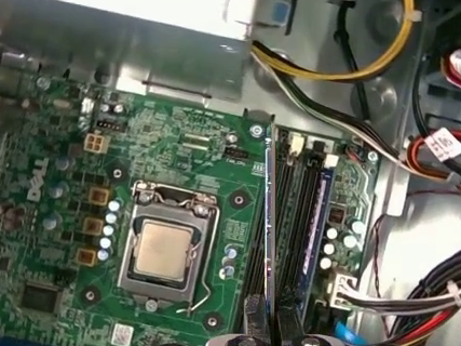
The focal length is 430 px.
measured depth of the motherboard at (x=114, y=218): 25.0 centimetres
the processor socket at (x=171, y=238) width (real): 4.9 centimetres
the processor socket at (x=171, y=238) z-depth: 25.2 centimetres
